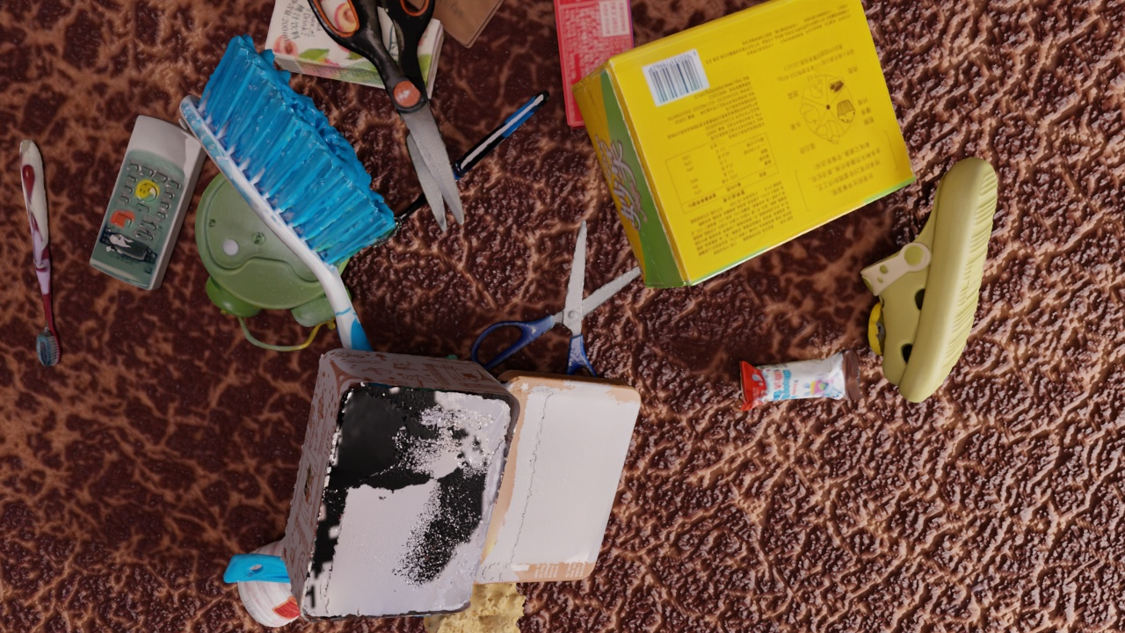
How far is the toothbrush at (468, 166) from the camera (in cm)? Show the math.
Opposite edges: (396, 223), (548, 92)
Real span across the view: about 16.0 cm
Span in the image = sqrt((548 - 396)^2 + (223 - 92)^2) = 201 px
Focal length: about 810 px
Depth = focal length * real span / span in the image = 810 * 16.0 / 201 = 64.5 cm
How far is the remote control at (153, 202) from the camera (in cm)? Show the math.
Opposite edges: (176, 125), (122, 281)
Real span across the view: about 13.3 cm
Span in the image = sqrt((176 - 122)^2 + (281 - 125)^2) = 165 px
Depth = focal length * real span / span in the image = 810 * 13.3 / 165 = 65.3 cm
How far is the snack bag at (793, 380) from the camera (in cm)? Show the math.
Opposite edges: (741, 385), (858, 373)
Real span across the view: about 9.7 cm
Span in the image = sqrt((858 - 741)^2 + (385 - 373)^2) = 118 px
Depth = focal length * real span / span in the image = 810 * 9.7 / 118 = 66.6 cm
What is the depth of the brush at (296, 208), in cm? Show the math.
Opposite edges: (237, 37), (370, 348)
Real span across the view: about 24.7 cm
Span in the image = sqrt((370 - 237)^2 + (348 - 37)^2) = 338 px
Depth = focal length * real span / span in the image = 810 * 24.7 / 338 = 59.2 cm
